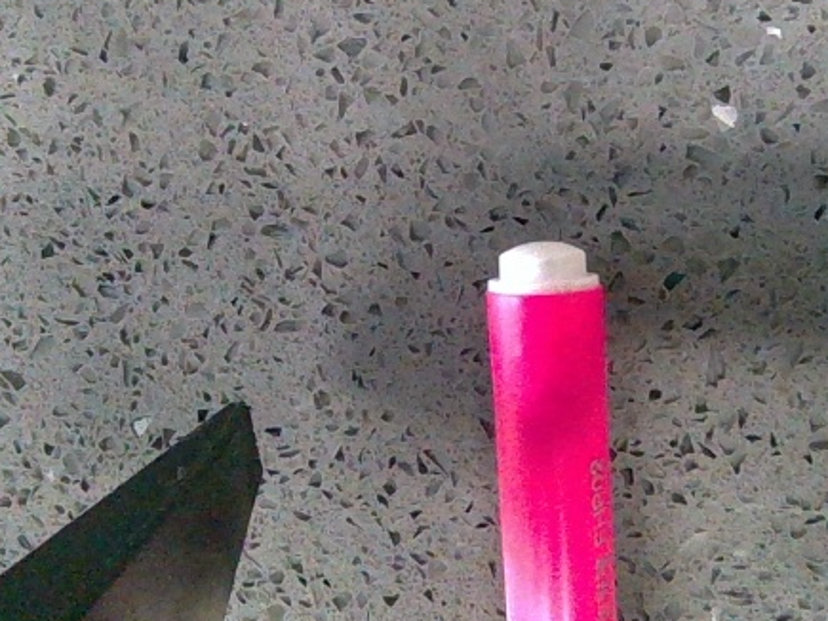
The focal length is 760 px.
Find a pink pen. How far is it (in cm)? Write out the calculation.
Location: (554, 479)
Opposite edges: (497, 478), (610, 472)
Apparent size = sqrt((610 - 497)^2 + (478 - 472)^2) = 113 px
True size ≈ 1.5 cm
Distance = focal length * true size / apparent size = 760 * 1.5 / 113 = 10.1 cm
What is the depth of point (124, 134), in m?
0.119
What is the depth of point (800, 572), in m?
0.104
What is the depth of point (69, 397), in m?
0.123
